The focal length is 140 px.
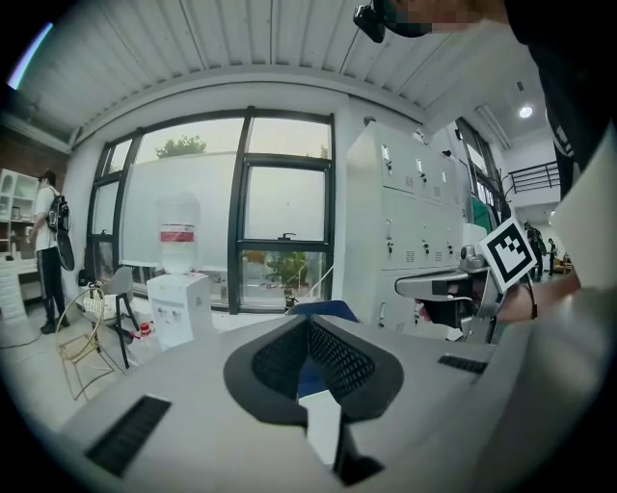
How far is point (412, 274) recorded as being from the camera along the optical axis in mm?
776

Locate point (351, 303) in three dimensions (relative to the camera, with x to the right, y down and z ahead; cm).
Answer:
(31.8, 44.2, 98.8)

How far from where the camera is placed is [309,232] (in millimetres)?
1457

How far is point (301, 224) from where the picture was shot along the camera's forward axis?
144.0cm

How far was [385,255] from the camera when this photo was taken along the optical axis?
0.74m

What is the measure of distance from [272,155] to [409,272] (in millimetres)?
1557

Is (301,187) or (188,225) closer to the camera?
(188,225)

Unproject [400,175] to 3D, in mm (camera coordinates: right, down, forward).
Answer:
(567, -413, 754)

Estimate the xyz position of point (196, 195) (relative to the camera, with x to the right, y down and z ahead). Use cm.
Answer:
(-116.5, -49.5, 126.7)

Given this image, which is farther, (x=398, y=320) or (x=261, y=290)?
(x=261, y=290)

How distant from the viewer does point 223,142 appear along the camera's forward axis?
1302 mm

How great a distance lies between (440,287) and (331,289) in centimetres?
135.3

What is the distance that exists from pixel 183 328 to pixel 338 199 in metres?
1.56

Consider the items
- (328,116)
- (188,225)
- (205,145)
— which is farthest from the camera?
(328,116)

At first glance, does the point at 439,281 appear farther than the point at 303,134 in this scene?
No

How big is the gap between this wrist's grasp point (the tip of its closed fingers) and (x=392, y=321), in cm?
93.7

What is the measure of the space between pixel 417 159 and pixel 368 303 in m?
1.03

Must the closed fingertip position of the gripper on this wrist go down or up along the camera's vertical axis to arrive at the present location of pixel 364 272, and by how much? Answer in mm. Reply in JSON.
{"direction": "down", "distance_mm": 126}

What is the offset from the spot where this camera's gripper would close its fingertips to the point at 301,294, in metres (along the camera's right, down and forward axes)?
(-0.075, 0.487, 1.375)

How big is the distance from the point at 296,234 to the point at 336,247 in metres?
0.42

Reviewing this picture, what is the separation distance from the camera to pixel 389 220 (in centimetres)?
74.2

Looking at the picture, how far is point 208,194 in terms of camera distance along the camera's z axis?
1288 millimetres

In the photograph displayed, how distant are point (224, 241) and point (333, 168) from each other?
4.412 ft

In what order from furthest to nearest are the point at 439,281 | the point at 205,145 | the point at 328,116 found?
the point at 328,116
the point at 205,145
the point at 439,281

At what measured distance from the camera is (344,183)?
4.048 feet

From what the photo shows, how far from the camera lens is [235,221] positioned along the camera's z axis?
1264 mm

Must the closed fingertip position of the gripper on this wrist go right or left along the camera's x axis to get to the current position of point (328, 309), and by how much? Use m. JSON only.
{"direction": "right", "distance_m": 0.090}
